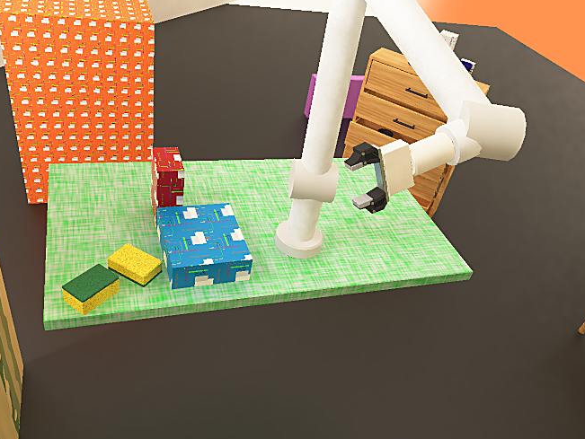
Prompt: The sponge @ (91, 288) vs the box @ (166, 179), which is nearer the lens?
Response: the sponge

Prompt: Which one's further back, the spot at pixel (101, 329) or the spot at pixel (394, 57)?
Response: the spot at pixel (394, 57)

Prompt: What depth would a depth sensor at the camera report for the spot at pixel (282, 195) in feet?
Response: 4.6 ft

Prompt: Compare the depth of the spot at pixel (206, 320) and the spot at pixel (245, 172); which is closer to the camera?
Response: the spot at pixel (245, 172)

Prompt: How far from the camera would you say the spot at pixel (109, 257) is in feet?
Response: 3.5 ft

